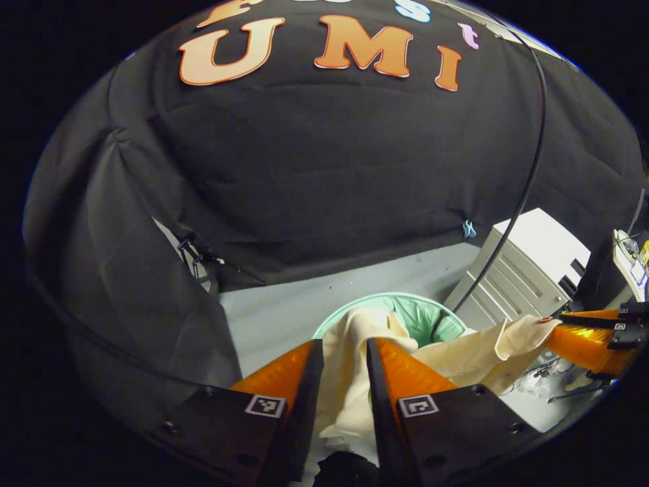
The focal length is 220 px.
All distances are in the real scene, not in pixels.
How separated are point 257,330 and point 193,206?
64.7cm

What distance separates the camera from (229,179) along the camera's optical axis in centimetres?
65.2

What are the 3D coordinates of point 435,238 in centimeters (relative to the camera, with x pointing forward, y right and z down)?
(103.7, 58.6, -3.2)

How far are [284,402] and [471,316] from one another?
93.2 centimetres

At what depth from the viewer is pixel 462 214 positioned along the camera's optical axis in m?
0.946

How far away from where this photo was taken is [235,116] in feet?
1.650

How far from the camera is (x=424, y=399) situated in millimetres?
57

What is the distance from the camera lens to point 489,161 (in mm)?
732

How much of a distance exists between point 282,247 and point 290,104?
628 millimetres

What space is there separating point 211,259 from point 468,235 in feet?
4.493

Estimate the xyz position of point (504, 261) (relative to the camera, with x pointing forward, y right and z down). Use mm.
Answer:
(509, 567, 64)

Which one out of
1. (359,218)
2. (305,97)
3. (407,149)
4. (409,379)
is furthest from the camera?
(359,218)

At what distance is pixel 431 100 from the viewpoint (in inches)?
21.24

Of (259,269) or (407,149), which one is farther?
(259,269)

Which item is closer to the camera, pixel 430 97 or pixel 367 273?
pixel 430 97

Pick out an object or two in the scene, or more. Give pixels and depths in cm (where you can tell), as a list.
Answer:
- grey floor (318,298): 98.9 cm
- black cable (534,169)
- pale green laundry hamper (425,318)
- cream garment (351,379)
- white drawer cabinet (533,270)

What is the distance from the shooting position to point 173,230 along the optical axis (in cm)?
71.4

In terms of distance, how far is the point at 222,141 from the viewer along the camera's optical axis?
0.551 meters
